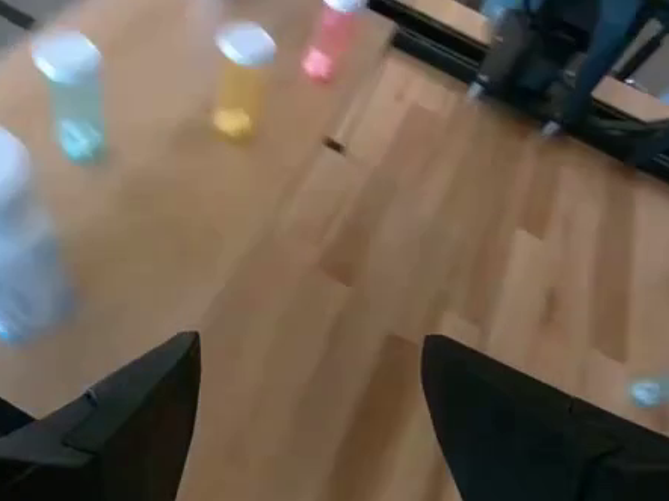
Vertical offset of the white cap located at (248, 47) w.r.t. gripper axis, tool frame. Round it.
up 8cm
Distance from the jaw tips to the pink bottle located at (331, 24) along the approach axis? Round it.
about 25cm
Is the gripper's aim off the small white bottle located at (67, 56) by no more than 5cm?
no
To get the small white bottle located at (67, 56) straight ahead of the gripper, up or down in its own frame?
up
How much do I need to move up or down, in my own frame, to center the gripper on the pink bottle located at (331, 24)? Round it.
up 10cm
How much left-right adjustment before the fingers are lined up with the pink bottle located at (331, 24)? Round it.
right 2cm
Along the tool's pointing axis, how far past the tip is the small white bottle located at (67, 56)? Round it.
about 14cm
